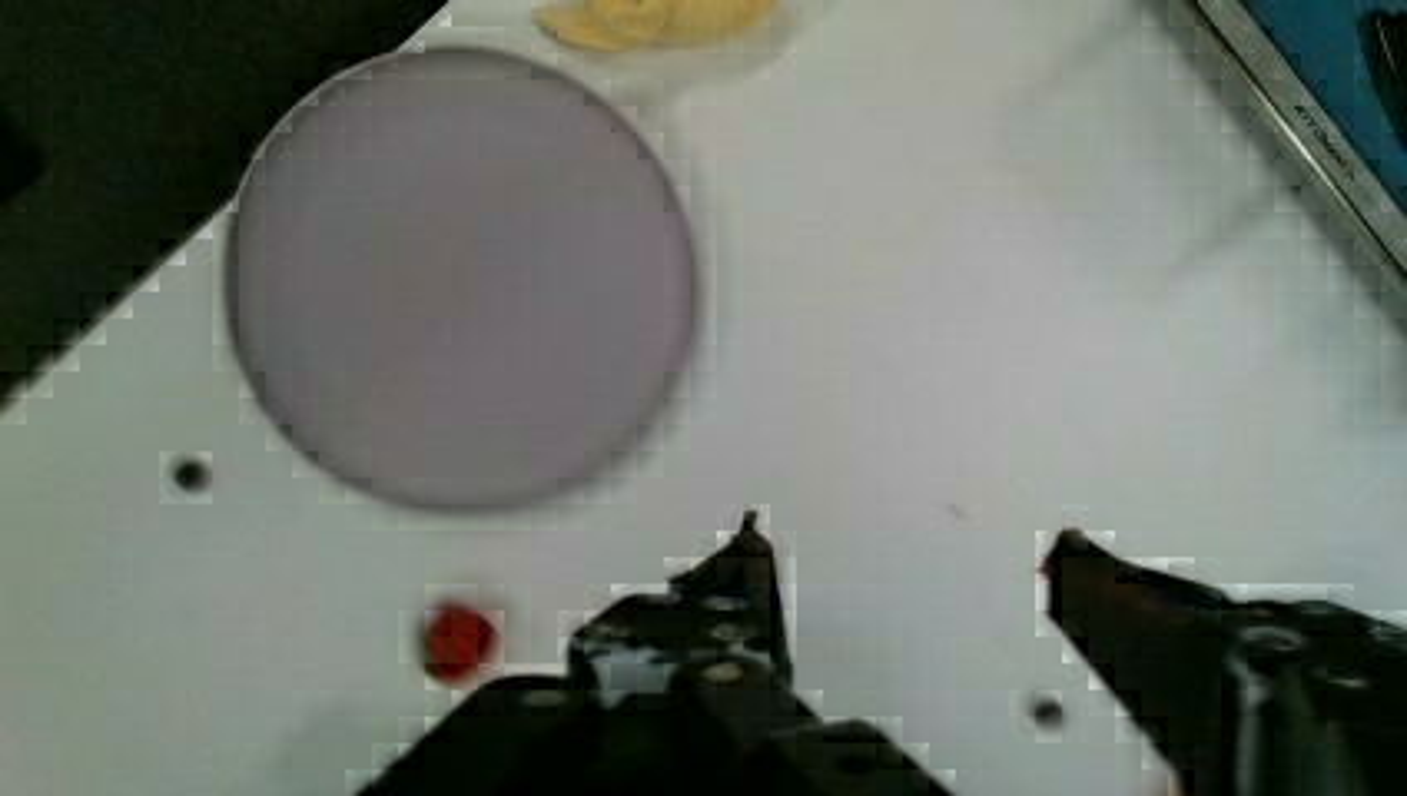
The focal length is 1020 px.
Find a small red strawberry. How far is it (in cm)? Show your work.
Position in the image: (456, 638)
Edge pixels: (425, 670), (481, 614)
Apparent span = sqrt((481 - 425)^2 + (670 - 614)^2) = 79 px
Real span: about 4.3 cm
Depth = focal length * real span / apparent span = 1020 * 4.3 / 79 = 55.5 cm
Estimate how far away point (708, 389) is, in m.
0.566
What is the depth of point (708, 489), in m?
0.564
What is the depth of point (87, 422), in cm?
55.4
